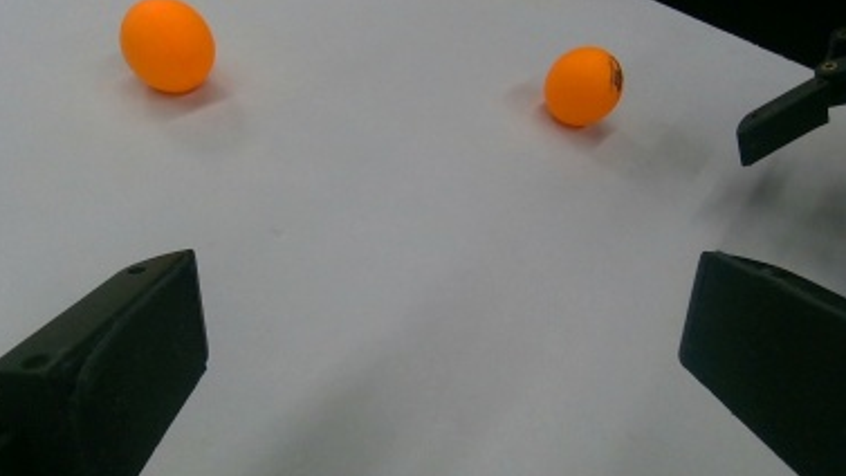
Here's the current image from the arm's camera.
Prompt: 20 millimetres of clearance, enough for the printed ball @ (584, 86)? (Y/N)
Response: N

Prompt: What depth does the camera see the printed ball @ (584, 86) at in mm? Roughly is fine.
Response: Looks like 246 millimetres.

